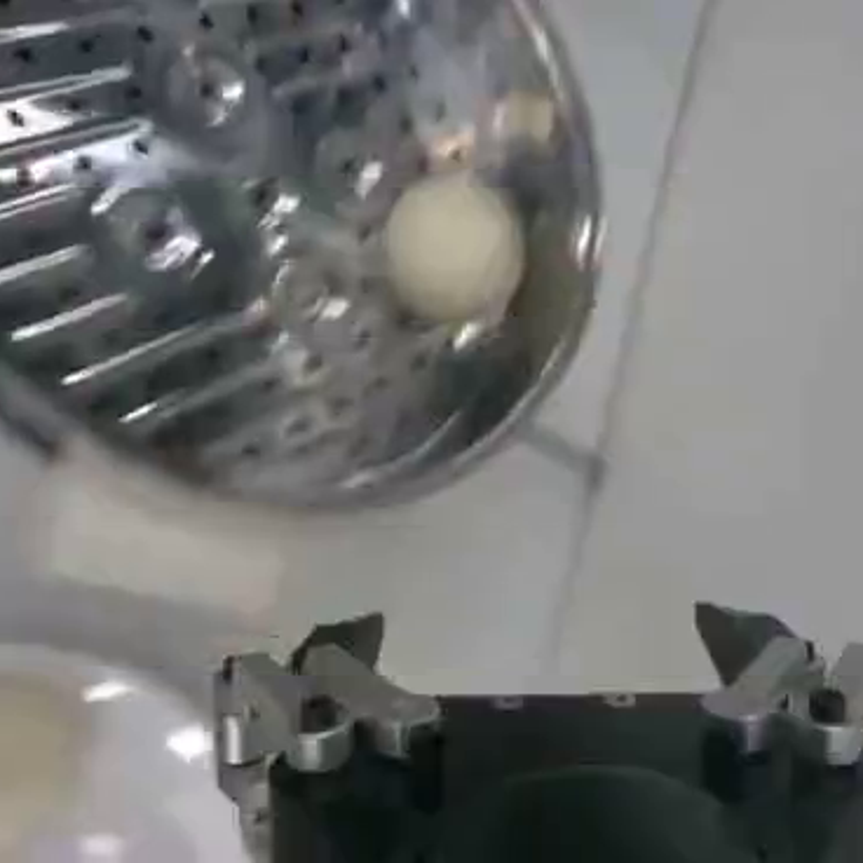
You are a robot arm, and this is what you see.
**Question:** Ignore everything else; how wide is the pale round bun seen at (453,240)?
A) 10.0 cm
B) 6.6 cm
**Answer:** B)

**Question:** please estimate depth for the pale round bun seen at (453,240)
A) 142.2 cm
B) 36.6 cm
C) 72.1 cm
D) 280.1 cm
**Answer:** B)

